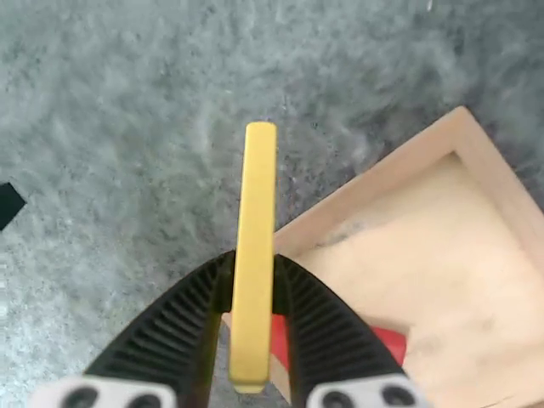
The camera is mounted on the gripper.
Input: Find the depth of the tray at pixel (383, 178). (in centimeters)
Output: 13.9 centimeters
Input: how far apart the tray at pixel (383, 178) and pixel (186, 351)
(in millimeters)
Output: 90 millimeters
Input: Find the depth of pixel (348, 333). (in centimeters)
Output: 9.1 centimeters
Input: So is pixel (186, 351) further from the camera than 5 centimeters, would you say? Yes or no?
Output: yes
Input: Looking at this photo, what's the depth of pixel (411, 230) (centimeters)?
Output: 14.3 centimeters
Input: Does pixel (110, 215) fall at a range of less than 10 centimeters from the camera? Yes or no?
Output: no
